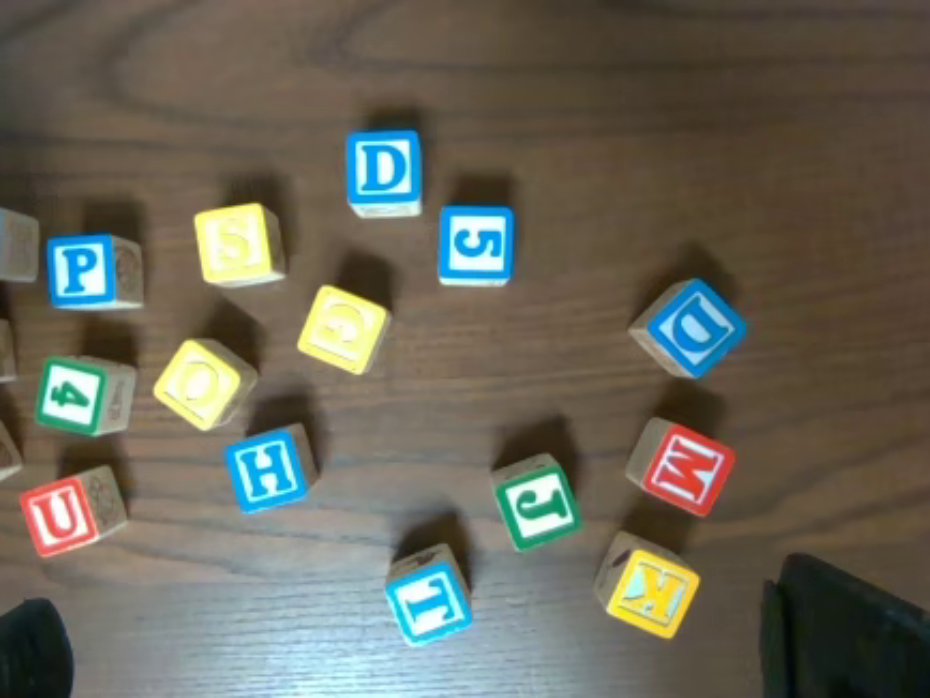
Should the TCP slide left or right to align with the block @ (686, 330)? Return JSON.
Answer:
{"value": "right"}
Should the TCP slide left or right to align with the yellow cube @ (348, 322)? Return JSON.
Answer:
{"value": "left"}
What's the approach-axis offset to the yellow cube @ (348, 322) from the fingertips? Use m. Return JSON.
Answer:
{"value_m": 0.206}
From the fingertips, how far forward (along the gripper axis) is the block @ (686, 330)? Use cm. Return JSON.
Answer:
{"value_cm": 19.5}
